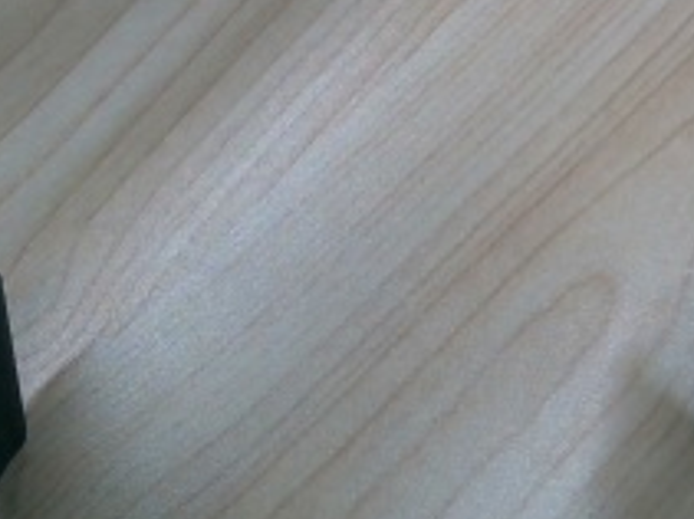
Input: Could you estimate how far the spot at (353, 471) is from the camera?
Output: around 102 mm
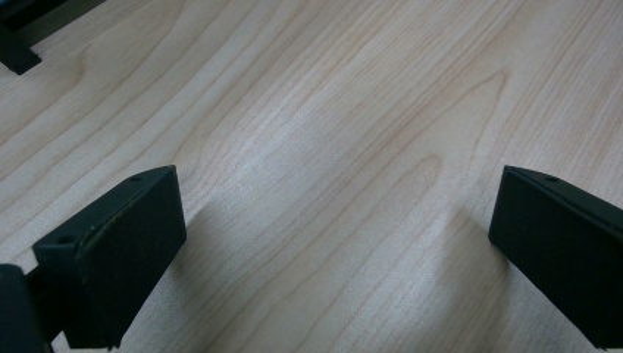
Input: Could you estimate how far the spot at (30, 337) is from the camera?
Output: around 46 mm
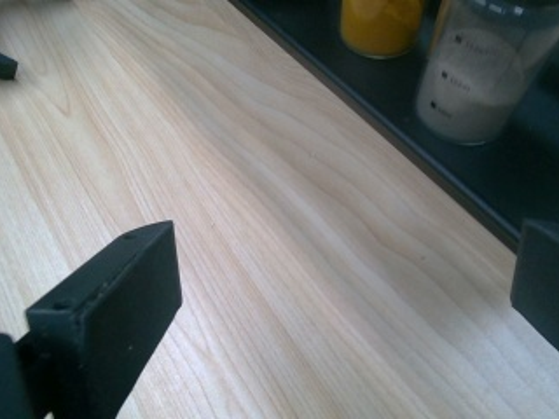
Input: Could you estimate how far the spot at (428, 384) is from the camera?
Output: around 173 mm
